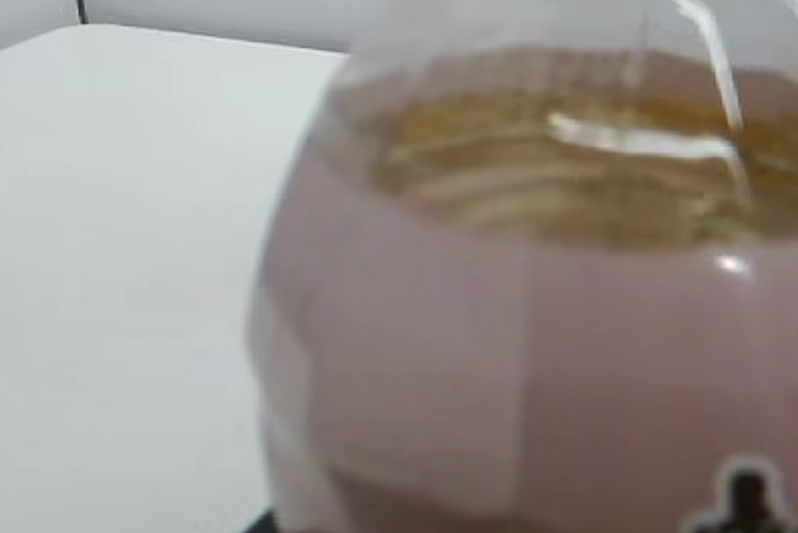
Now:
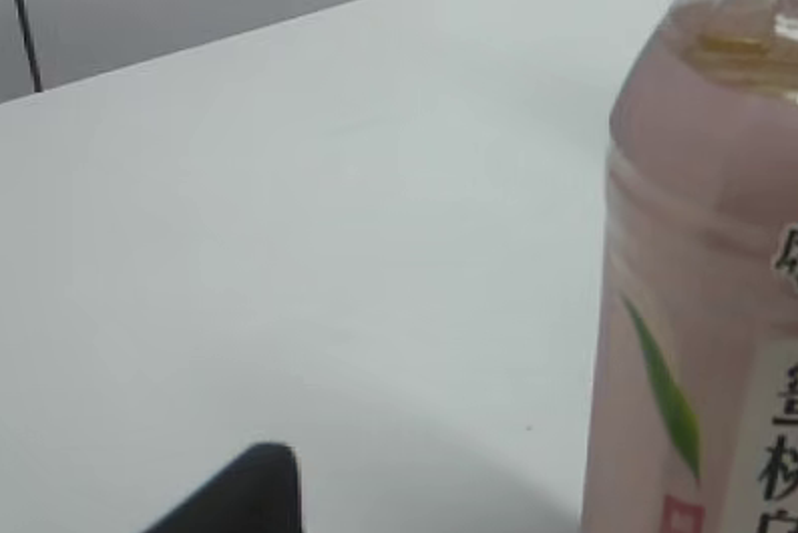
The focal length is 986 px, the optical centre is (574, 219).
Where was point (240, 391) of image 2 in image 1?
out of view
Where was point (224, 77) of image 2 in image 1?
out of view
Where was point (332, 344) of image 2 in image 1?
out of view
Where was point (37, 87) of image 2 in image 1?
out of view
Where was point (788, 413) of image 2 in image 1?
out of view
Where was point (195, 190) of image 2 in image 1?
out of view
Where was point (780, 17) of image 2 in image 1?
moved
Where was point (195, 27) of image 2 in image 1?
out of view
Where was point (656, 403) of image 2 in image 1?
out of view
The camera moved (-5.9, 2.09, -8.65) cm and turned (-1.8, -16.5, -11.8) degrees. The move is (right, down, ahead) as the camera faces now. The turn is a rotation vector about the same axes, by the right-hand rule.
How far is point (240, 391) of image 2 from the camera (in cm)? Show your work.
Same point in image 1: out of view, so can't triangulate
Depth by eye ≈ 33.8 cm
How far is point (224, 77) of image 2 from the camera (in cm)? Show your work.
Same point in image 1: out of view, so can't triangulate
Depth by eye ≈ 56.7 cm
